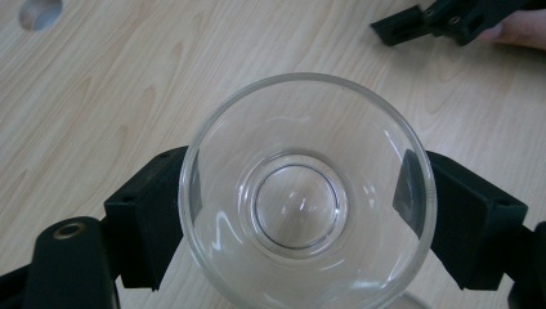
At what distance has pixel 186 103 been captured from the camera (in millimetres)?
243

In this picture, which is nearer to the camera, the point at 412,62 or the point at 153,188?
the point at 153,188

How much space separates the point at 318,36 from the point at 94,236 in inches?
9.29

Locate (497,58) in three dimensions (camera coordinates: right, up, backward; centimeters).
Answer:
(18.1, 7.8, -22.3)

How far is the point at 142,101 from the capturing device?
0.818ft

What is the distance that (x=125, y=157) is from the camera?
0.773 feet

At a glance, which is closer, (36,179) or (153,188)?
(153,188)

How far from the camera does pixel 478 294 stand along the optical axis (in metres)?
0.18

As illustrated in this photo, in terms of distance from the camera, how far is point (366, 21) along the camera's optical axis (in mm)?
246

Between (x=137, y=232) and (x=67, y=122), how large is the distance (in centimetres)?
24.5

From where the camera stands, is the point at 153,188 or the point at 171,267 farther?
the point at 171,267

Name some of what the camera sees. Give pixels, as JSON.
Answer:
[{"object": "cup", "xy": [303, 193]}]

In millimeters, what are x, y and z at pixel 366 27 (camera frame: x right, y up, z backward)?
(82, 112, -244)

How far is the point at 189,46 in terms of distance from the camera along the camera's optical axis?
259 mm

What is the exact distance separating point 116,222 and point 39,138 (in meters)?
0.26

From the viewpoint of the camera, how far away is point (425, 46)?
0.23 m

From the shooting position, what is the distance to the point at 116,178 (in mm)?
231

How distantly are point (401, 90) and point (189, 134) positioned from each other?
0.18 meters
